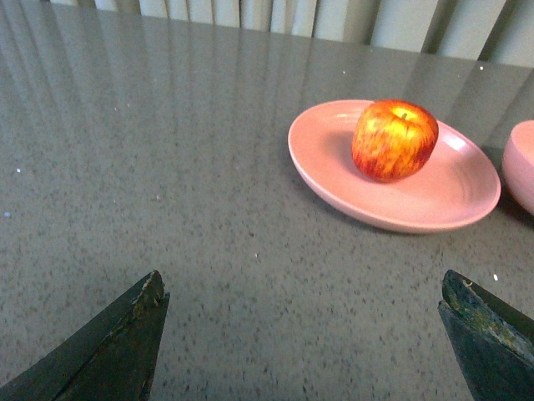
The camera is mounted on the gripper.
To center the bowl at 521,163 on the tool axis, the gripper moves 8.1 inches right and 1.5 inches down.
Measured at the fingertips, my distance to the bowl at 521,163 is 10.9 inches.
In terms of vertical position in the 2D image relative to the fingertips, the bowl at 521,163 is further up.
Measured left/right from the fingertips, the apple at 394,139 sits 3.7 inches right.
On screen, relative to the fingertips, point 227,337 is lower.
